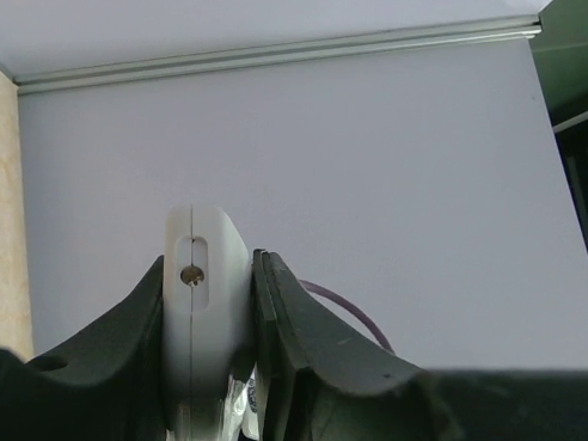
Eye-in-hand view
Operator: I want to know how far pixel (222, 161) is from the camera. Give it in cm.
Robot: 89.8
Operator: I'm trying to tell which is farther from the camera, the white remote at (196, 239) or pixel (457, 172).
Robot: pixel (457, 172)
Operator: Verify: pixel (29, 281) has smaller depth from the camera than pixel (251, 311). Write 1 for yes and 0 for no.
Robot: 0
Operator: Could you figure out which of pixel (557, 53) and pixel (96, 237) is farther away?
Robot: pixel (557, 53)
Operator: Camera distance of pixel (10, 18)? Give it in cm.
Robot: 67.1
